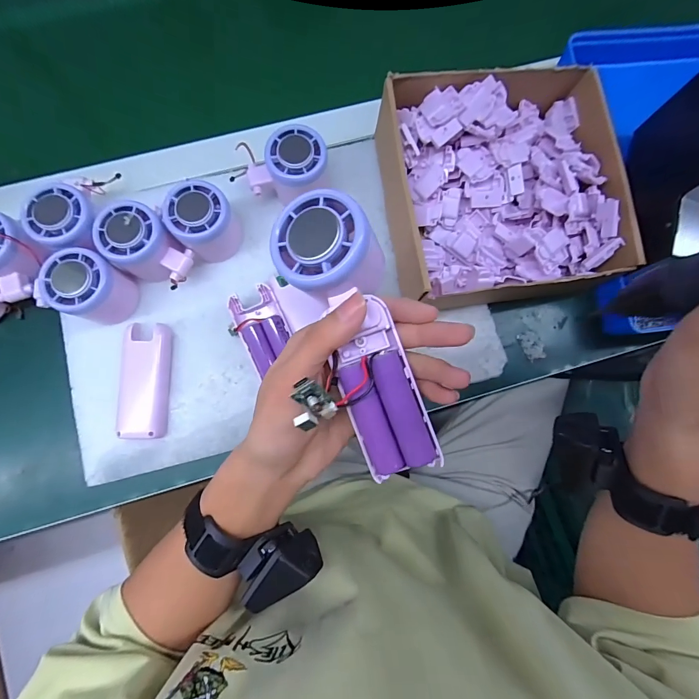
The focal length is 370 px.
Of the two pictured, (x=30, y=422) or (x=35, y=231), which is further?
(x=30, y=422)

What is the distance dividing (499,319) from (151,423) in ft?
1.143

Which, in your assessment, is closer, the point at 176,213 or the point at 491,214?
the point at 176,213

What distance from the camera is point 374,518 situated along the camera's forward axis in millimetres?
416

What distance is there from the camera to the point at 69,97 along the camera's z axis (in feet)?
1.956

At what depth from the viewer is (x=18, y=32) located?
1.689ft

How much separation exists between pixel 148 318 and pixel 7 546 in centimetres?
63.9

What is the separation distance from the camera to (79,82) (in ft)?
1.967

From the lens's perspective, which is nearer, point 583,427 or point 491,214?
point 583,427

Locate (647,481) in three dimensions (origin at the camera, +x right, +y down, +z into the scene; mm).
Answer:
(190, 84, 235)

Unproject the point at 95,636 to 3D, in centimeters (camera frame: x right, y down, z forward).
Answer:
(-17.4, 19.7, 25.2)

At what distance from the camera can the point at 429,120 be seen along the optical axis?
1.088ft

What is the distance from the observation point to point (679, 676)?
0.752 feet

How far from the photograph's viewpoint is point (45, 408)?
35.2 cm

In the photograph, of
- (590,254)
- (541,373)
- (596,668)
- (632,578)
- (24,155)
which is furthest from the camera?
(24,155)

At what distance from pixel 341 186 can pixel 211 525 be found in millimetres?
328

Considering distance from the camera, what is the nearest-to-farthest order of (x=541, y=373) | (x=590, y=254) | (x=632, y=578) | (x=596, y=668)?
(x=596, y=668) < (x=632, y=578) < (x=590, y=254) < (x=541, y=373)

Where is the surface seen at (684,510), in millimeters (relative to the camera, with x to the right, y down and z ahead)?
(206, 99, 226)

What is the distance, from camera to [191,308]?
0.358 meters

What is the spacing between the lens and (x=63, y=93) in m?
0.587

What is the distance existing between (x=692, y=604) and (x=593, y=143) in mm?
385

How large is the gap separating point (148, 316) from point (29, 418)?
15.5 centimetres

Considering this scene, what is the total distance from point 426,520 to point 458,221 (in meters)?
0.320
